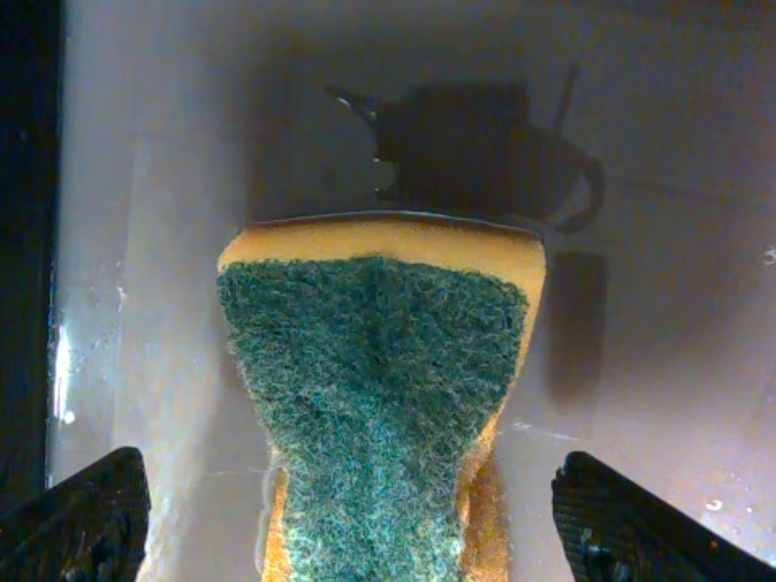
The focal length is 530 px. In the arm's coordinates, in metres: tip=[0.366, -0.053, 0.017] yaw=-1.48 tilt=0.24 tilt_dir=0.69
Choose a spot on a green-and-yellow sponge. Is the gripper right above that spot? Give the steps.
Green-and-yellow sponge: pixel (372, 404)
Going straight down, the gripper lands at: (346, 477)
Gap right in the image ≈ 0.005 m
Gap up in the image ≈ 0.018 m
Image right, in the arm's axes = (cos(yaw), sin(yaw)) = (cos(-1.48), sin(-1.48)) = (0.091, -0.996)
Image up, in the arm's axes = (-sin(yaw), cos(yaw)) = (0.996, 0.091)
Move = gap right * image right + gap up * image up = 0.005 * (0.091, -0.996) + 0.018 * (0.996, 0.091) = (0.018, -0.003) m
Goal = tip + move = (0.366, -0.053) + (0.018, -0.003) = (0.384, -0.056) m
Length of the move = sqrt(0.018^2 + (-0.003)^2) = 0.018 m
Lined up (within 0.02 m)? 0.018 < 0.02, so yes
